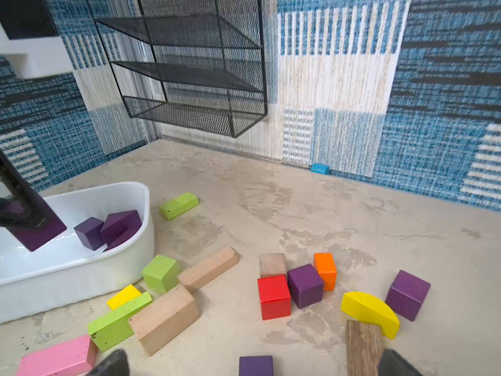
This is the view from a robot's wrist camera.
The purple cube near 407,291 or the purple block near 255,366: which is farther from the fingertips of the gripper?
the purple cube
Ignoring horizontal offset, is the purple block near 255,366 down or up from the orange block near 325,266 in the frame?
down
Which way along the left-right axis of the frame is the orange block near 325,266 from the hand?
right
